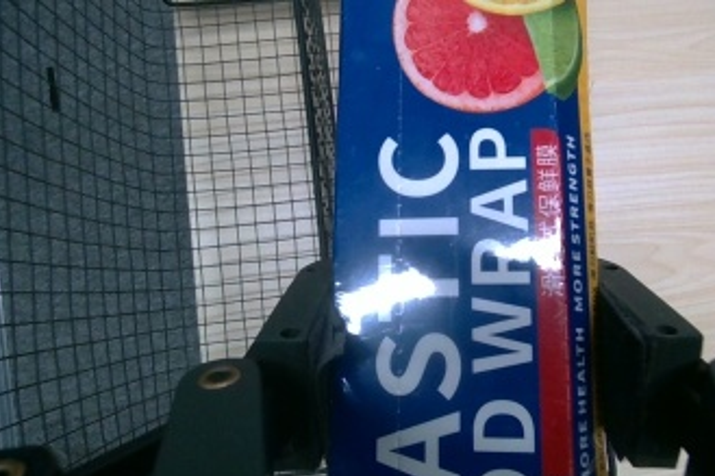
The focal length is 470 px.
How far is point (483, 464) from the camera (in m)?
0.08
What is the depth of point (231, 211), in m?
0.36
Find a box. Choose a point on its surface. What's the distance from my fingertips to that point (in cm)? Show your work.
Where the fingertips would meet: pixel (453, 292), depth ≈ 11.4 cm
Box: pixel (463, 270), depth ≈ 8.3 cm
Ahead = object depth − fingertip depth = 8.3 − 11.4 = -3.1 cm
Right of the fingertips ≈ -0.1 cm
Down from the fingertips ≈ -0.6 cm
Straight-line distance = √(ahead² + right² + down²) = √((-3.1)² + (-0.1)² + (-0.6)²) = 3.2 cm
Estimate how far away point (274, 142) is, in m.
0.36
